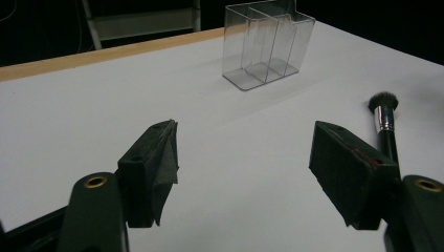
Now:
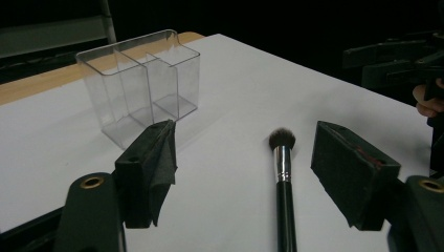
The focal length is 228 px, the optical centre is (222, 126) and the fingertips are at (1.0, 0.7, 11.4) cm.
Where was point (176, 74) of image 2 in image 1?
[295, 32]
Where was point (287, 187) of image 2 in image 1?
[391, 134]
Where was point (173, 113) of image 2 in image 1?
[279, 72]
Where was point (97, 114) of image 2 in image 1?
[222, 64]
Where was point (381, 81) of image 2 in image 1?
out of view
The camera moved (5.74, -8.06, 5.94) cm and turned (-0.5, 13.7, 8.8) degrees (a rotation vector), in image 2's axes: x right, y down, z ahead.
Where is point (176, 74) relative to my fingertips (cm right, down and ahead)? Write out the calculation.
Same point in image 1: (295, 32)
Lens distortion: small
Without the rotation = (295, 32) rotated by (0.5, -13.7, -8.8) degrees = (224, 28)
Shift in x = 224 - 176 = 48 px
Pixels from centre = 224 - 222 = 2 px
Depth = (focal length * move right - pixels from centre * move ahead) / shift = (228 * 5.74 - 2 * 5.94) / 48 = (1308.72 - 11.88) / 48 = 1296.84 / 48 = 27.0 cm
Right of the camera = (x - centre x) * depth / focal length = (176 - 222) * 27.0 / 228 = -5.4 cm
Down from the camera = (y - centre y) * depth / focal length = (74 - 126) * 27.0 / 228 = -6.2 cm
From the fingertips = (right, down, depth) - fingertips = (-5.4, -6.2, 27.0) - (1.0, 0.7, 11.4) = (-6.4, -6.9, 15.6) cm
If I closed now, would that point be between the fingertips? no
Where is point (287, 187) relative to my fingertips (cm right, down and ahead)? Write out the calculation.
Same point in image 1: (391, 134)
Lens distortion: small
Without the rotation = (391, 134) rotated by (0.5, -13.7, -8.8) degrees = (317, 112)
Shift in y = 112 - 187 = -75 px
Pixels from centre = 112 - 126 = -14 px
Depth = (focal length * move down - pixels from centre * move ahead) / shift = (228 * (-8.06) - (-14) * 5.94) / (-75) = (-1837.68 - (-83.16)) / (-75) = -1754.52 / (-75) = 23.4 cm
Right of the camera = (x - centre x) * depth / focal length = (287 - 222) * 23.4 / 228 = 6.7 cm
Down from the camera = (y - centre y) * depth / focal length = (187 - 126) * 23.4 / 228 = 6.3 cm
From the fingertips = (right, down, depth) - fingertips = (6.7, 6.3, 23.4) - (1.0, 0.7, 11.4) = (5.7, 5.6, 12.0) cm
If I closed now, would that point be between the fingertips? no
